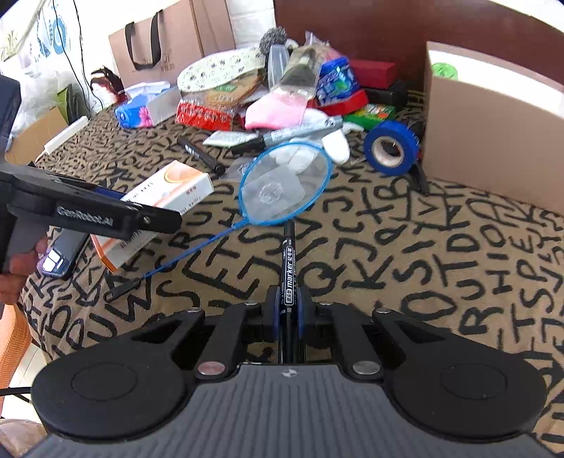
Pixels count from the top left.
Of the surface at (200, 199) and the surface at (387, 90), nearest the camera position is the surface at (200, 199).
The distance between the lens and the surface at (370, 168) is 279 millimetres.
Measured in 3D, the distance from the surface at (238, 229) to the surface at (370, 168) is 158 millimetres.
